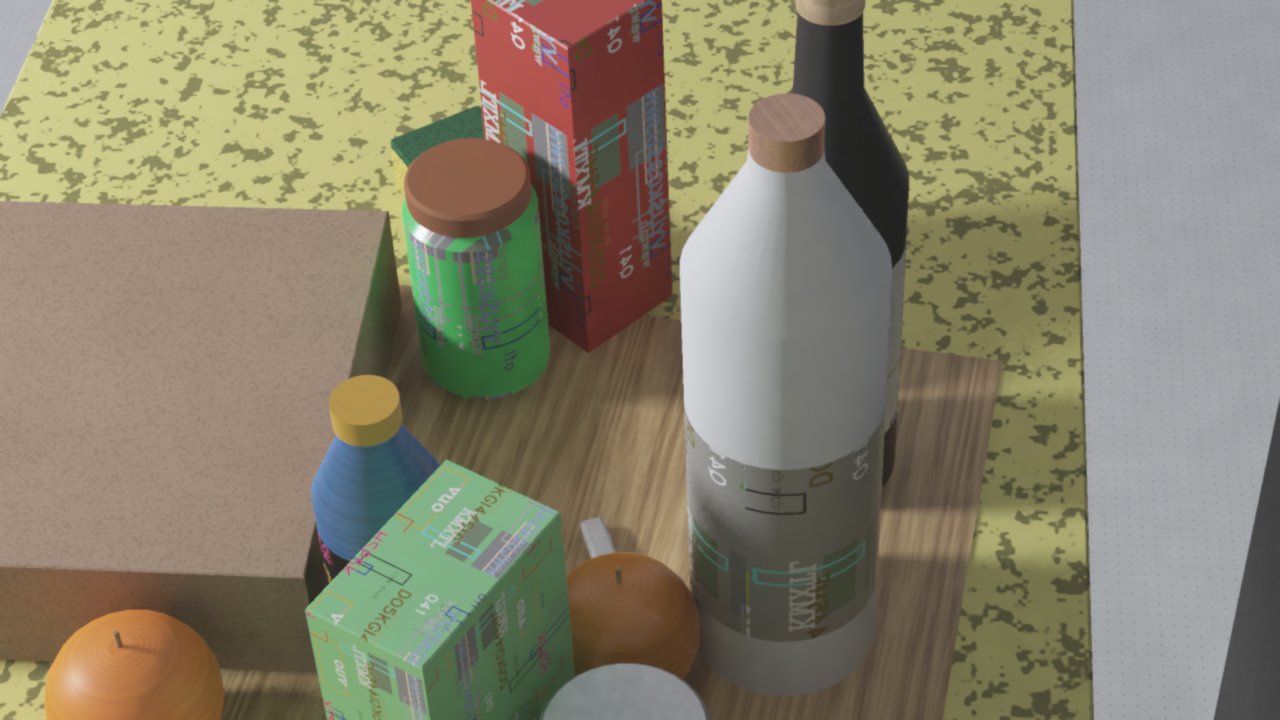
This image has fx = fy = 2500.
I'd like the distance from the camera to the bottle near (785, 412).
Close to 1.04 m.
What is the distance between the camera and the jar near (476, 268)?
Maybe 1.24 m.
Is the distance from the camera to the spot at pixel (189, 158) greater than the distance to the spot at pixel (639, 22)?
Yes
